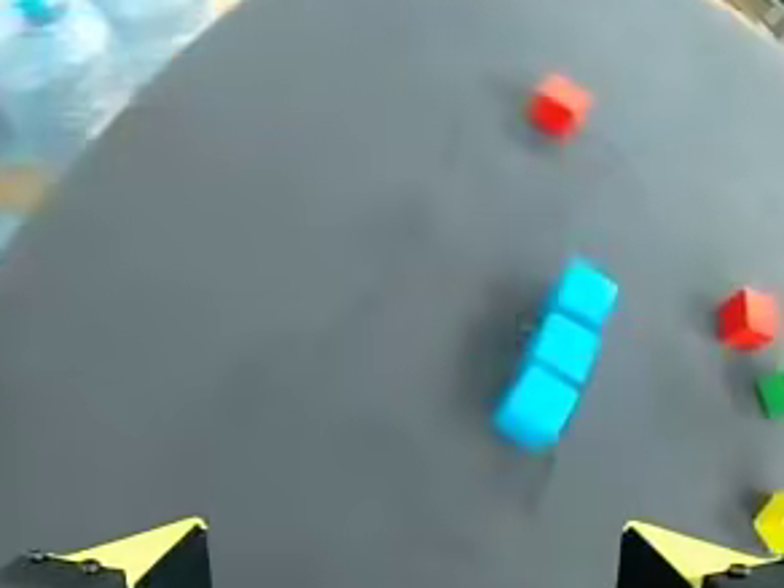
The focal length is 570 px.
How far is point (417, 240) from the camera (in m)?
0.336
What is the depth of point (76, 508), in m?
0.241
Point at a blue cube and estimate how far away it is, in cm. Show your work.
Position in the image: (532, 417)
Endpoints: (514, 444), (557, 379)
Size in pixels = sqrt((557 - 514)^2 + (444 - 379)^2) = 78 px
Actual size ≈ 4.1 cm
Depth = focal length * actual size / size in pixels = 570 * 4.1 / 78 = 30.0 cm
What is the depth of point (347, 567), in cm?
25.8
